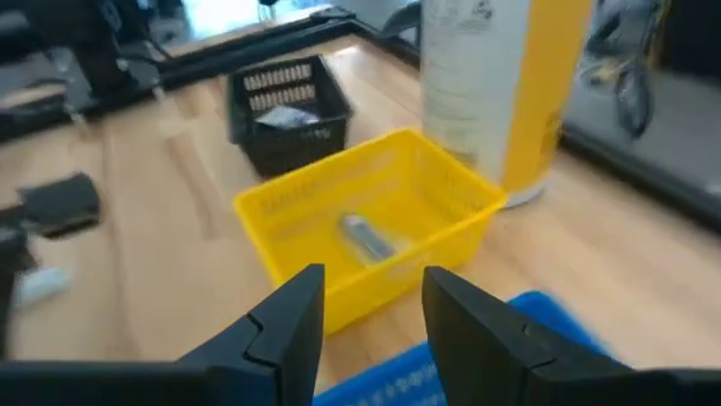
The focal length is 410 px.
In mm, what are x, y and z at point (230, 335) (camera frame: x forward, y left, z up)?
(65, 21, -21)

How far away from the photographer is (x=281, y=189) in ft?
1.00

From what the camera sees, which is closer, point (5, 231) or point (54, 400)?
point (54, 400)

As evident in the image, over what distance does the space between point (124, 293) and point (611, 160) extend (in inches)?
15.83

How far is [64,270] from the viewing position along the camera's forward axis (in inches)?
12.97

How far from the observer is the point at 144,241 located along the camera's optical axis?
0.35m

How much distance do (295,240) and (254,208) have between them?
46mm

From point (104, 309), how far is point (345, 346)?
0.19m

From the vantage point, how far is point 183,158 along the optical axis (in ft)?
1.45

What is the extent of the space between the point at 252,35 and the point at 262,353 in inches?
27.18

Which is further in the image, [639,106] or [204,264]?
[639,106]

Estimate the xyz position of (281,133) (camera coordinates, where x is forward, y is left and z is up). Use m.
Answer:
(0.373, 0.072, 0.063)

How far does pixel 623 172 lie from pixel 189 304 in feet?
1.17

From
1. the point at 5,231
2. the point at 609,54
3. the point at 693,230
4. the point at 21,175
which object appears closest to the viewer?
the point at 5,231

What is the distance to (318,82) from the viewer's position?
1.566ft

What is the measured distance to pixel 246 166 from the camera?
41.8cm

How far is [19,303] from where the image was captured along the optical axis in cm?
30.9

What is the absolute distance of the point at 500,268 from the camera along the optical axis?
0.969 feet

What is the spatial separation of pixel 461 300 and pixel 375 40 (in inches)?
23.30

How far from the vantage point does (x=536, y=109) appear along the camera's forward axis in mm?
282

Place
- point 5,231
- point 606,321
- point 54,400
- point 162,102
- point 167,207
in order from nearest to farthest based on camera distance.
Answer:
point 54,400 → point 5,231 → point 606,321 → point 167,207 → point 162,102

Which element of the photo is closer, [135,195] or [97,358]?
[97,358]

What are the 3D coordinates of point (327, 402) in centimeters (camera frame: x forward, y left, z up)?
(18.0, 1.5, -8.8)
